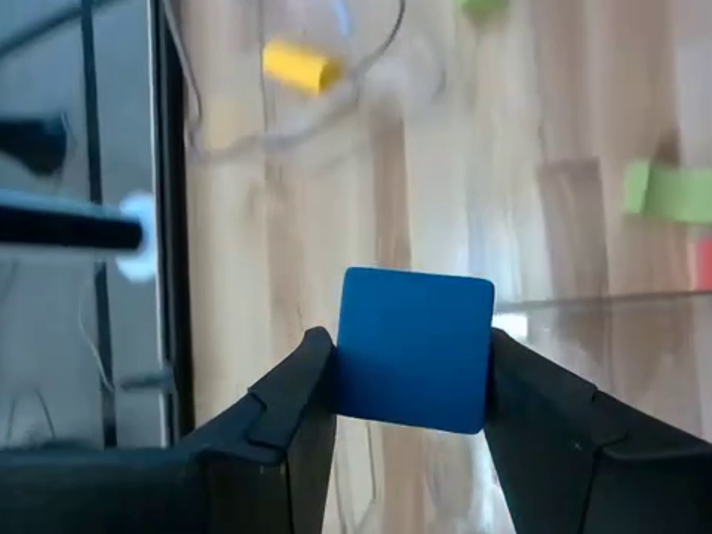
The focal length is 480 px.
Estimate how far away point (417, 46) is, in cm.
36.7
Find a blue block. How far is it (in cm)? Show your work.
Location: (416, 316)
Opposite edges: (337, 343), (489, 357)
Size in the image = sqrt((489 - 337)^2 + (357 - 343)^2) = 153 px
True size: about 3.0 cm
Distance from the camera = focal length * true size / size in the image = 480 * 3.0 / 153 = 9.4 cm
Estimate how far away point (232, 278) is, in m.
0.444
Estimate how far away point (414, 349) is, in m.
0.094
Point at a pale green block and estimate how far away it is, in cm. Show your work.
Location: (686, 195)
Opposite edges: (691, 223), (693, 169)
Size in the image = sqrt((693 - 691)^2 + (223 - 169)^2) = 54 px
True size: about 3.2 cm
Distance from the camera = focal length * true size / size in the image = 480 * 3.2 / 54 = 28.4 cm
